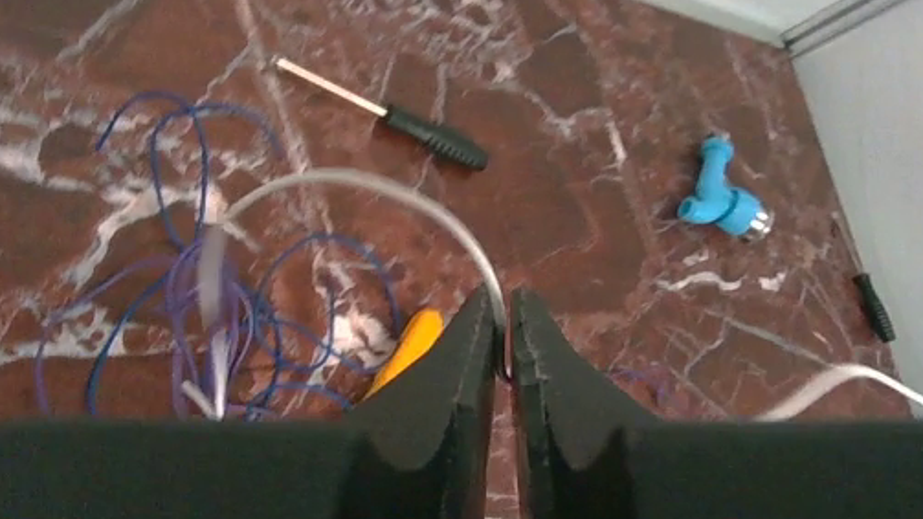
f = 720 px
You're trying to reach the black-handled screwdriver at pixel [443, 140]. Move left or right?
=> Easy: left.
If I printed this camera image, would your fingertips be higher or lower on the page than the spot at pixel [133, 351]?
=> The fingertips are higher in the camera image.
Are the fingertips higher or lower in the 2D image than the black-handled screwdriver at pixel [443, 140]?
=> In the 2D image, the fingertips appear lower than the black-handled screwdriver at pixel [443, 140].
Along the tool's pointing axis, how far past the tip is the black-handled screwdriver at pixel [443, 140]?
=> Estimated 23.5 cm.
